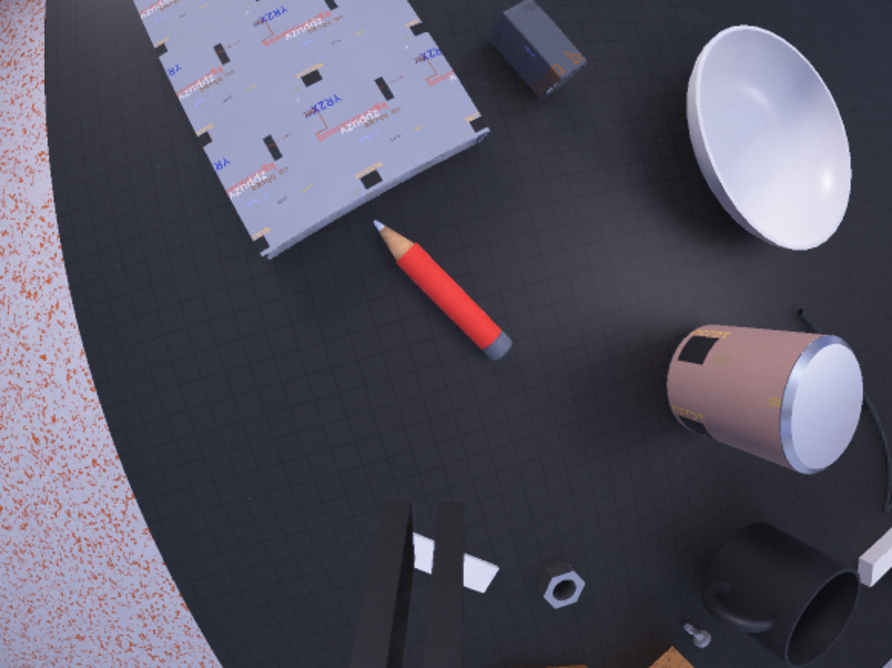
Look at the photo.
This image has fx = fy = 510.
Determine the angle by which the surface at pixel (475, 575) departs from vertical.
90 deg
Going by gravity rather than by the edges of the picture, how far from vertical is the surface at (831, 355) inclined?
90 deg
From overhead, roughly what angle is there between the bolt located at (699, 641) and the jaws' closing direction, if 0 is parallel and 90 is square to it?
44 deg
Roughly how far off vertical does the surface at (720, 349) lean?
0 deg
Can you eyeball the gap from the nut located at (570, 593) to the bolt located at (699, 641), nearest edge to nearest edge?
12.0 cm
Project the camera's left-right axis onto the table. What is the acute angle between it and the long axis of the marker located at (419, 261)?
45 deg
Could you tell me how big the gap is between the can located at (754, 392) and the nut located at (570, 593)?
11.9 cm
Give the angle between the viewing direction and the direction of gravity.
11 deg
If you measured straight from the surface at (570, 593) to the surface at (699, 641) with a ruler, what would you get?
15.1 cm
